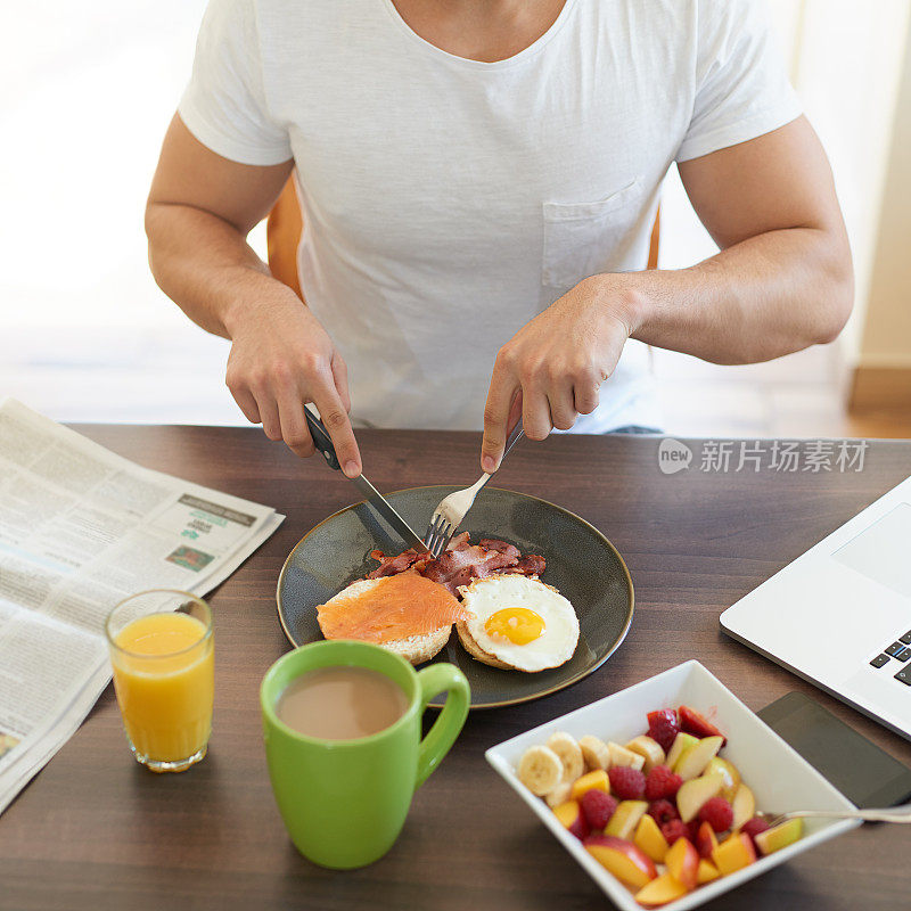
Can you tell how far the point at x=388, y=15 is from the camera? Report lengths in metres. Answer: 1.307
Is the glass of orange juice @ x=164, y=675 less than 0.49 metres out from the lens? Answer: No.
